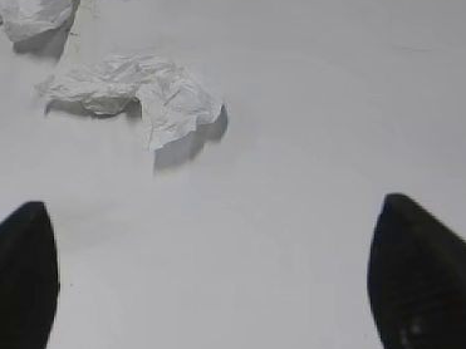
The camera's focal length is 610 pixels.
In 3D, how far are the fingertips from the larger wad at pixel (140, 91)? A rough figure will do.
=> Straight-line range from the fingertips to the larger wad at pixel (140, 91): 28 centimeters.
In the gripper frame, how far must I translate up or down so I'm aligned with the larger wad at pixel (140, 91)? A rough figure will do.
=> In the gripper frame, the vertical correction needed to align with the larger wad at pixel (140, 91) is 7 centimeters down.
